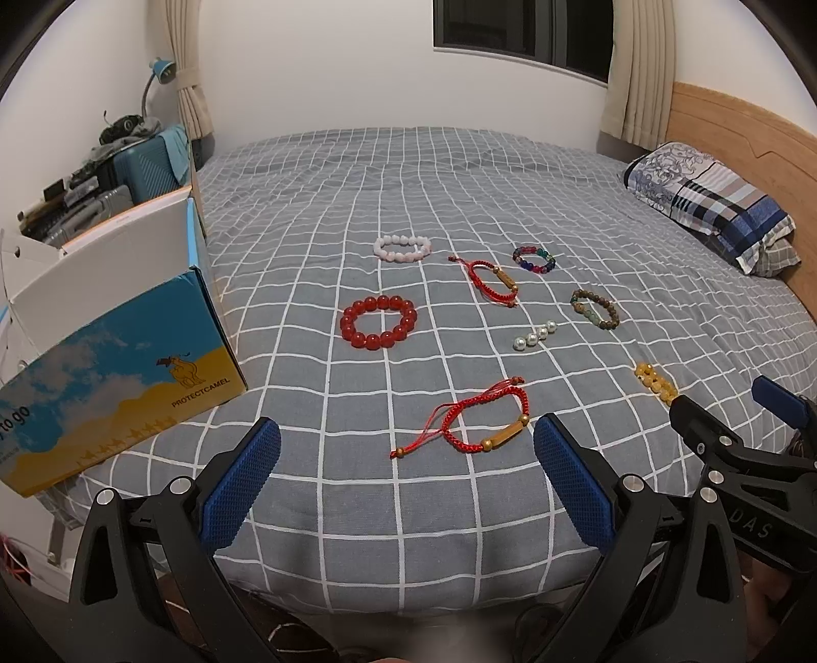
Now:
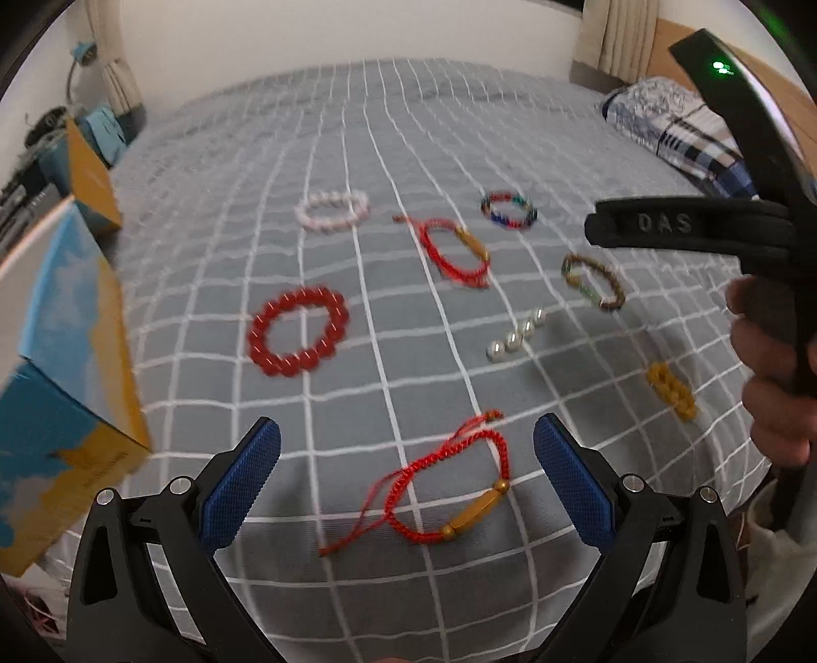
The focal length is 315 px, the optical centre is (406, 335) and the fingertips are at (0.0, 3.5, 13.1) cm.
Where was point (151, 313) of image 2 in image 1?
[253, 298]
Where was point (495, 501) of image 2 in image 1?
[519, 430]
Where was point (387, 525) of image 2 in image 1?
[442, 438]
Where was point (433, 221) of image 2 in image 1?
[477, 262]
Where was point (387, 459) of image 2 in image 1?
[444, 399]
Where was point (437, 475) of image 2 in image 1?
[478, 411]
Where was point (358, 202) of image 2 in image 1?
[422, 244]
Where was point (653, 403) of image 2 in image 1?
[639, 386]
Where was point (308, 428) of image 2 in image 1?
[387, 378]
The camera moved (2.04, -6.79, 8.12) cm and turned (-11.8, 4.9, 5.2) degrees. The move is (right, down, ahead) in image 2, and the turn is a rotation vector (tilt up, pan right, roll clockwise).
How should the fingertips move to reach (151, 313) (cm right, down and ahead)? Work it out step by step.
Same point in image 1: (253, 298)
Lens distortion: noticeable, but triangulation still works here
Without the rotation = (253, 298) rotated by (11.8, -4.9, -5.2) degrees = (204, 243)
Parallax in y = 243 − 313 = -70 px
Pixels from centre = 243 − 335 = -92 px
Depth = (focal length × move down − pixels from centre × move ahead) / parallax = (315 × (-6.79) − (-92) × 8.12) / (-70) = (-2138.85 − (-747.04)) / (-70) = -1391.81 / (-70) = 19.9 cm
Right of the camera ≈ -21.4 cm
Down from the camera ≈ -1.8 cm
From the fingertips = (right, down, depth) − fingertips = (-21.4, -1.8, 19.9) − (0.0, 3.5, 13.1) = (-21.4, -5.3, 6.8) cm
Between the fingers? no
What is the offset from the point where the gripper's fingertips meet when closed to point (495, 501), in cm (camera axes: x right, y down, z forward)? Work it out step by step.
Same point in image 1: (519, 430)
Lens distortion: too large to triangulate
Estimated depth ≈ 13.8 cm
Right of the camera ≈ 4.5 cm
Down from the camera ≈ 8.4 cm
From the fingertips = (right, down, depth) − fingertips = (4.5, 8.4, 13.8) − (0.0, 3.5, 13.1) = (4.5, 4.9, 0.7) cm
Between the fingers? no
